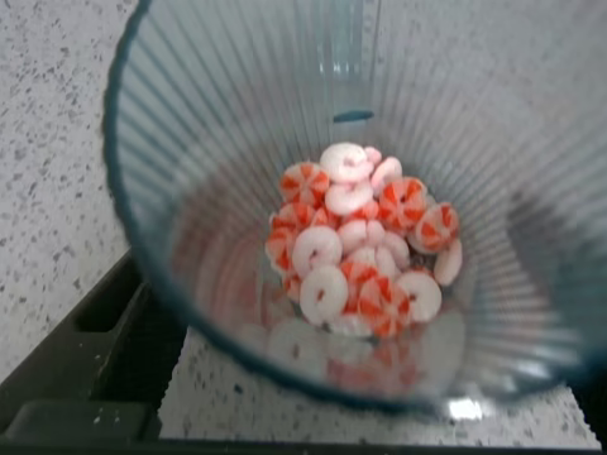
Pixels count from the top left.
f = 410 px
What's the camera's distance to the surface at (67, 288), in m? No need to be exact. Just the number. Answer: 0.16
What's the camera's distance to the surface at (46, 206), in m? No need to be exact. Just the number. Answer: 0.18
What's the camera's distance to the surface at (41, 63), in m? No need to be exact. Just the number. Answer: 0.20
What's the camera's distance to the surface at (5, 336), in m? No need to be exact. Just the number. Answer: 0.16
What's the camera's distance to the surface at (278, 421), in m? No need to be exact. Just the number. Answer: 0.14
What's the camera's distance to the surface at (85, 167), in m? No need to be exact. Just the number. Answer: 0.18
